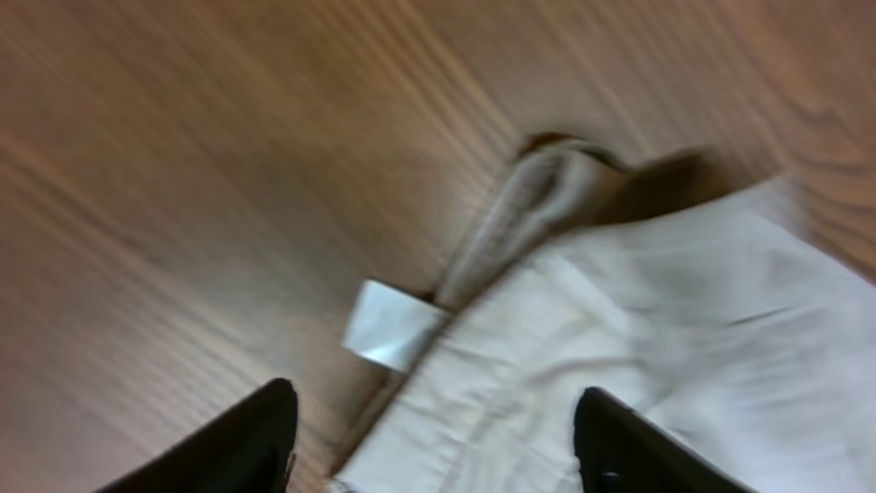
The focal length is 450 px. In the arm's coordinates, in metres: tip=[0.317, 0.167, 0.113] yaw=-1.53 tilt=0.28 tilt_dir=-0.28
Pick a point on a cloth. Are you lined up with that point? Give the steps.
Cloth: pixel (682, 308)
Spot straight below the gripper: (414, 268)
Gap right in the image ≈ 0.140 m
Gap up in the image ≈ -0.024 m
Image right, in the arm's axes = (cos(yaw), sin(yaw)) = (cos(-1.53), sin(-1.53)) = (0.041, -0.999)
Image up, in the arm's axes = (-sin(yaw), cos(yaw)) = (0.999, 0.041)
Move = gap right × image right + gap up × image up = 0.140 × (0.041, -0.999) + (-0.024) × (0.999, 0.041) = (-0.018, -0.141) m
New position = tip + move = (0.317, 0.167) + (-0.018, -0.141) = (0.299, 0.026) m
Length of the move = √((-0.018)² + (-0.141)²) = 0.142 m
Lined up (within 0.02 m)? 0.142 ≥ 0.02, so no
